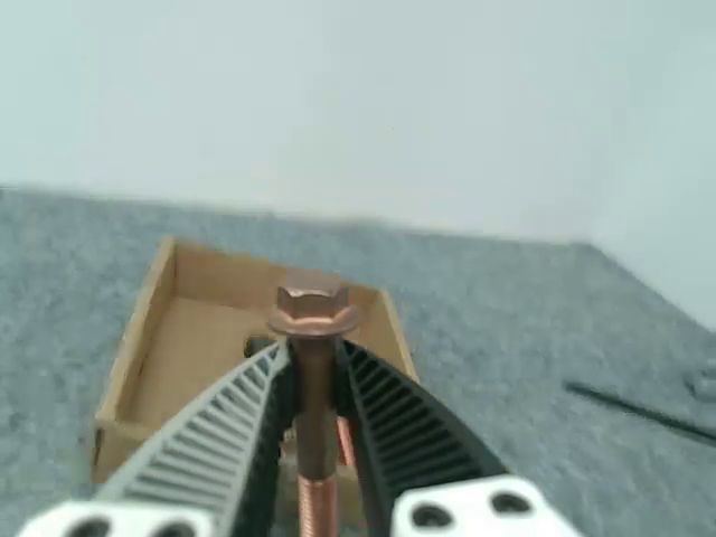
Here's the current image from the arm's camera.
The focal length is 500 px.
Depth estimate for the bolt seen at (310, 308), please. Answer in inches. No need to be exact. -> 4 inches
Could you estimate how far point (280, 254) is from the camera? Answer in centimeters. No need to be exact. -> 47 centimeters
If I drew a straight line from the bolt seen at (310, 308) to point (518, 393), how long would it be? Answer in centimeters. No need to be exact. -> 31 centimeters
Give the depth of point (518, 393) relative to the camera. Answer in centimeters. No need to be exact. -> 38 centimeters
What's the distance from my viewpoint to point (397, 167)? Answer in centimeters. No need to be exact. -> 55 centimeters
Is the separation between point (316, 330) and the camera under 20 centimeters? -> Yep
